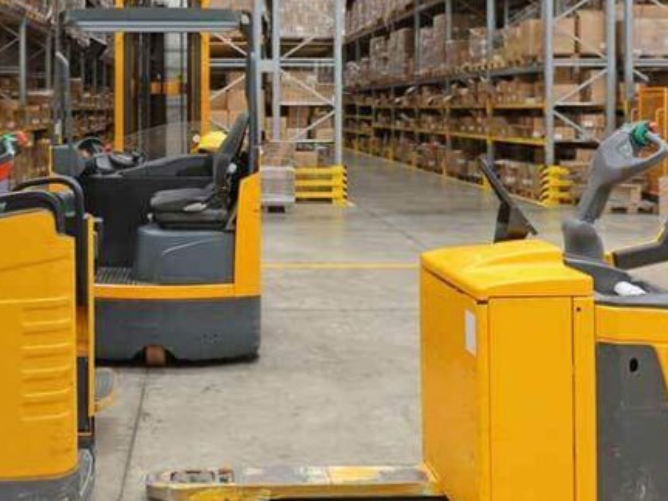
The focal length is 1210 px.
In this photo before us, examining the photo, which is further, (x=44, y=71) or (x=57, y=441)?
(x=44, y=71)

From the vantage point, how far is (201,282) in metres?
6.58

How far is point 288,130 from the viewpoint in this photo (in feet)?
56.8

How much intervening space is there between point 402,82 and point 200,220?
18524 mm

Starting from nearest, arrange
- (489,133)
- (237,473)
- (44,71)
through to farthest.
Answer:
(237,473), (489,133), (44,71)

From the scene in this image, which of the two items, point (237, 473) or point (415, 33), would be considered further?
point (415, 33)

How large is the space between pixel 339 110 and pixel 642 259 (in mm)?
13566

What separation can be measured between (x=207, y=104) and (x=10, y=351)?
1186 cm

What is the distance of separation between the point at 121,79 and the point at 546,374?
28.9 feet

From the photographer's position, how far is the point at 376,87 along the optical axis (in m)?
28.6

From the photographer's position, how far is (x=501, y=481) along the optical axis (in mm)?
3538

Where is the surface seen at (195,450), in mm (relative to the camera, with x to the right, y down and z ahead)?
(-564, 818, 4918)

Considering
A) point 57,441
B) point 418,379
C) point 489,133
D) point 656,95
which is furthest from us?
point 489,133

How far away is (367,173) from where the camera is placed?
24182 millimetres

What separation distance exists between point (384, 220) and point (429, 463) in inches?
428

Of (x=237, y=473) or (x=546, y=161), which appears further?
(x=546, y=161)

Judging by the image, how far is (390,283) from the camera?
9873 mm

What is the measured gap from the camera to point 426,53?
74.4ft

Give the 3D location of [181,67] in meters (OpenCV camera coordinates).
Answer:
(-1.25, -1.51, 9.91)

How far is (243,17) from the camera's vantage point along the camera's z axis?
7.23 metres

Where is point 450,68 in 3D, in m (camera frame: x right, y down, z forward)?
(1.94, -3.06, 20.87)

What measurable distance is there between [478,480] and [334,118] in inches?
550

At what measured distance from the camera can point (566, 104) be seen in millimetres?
16458
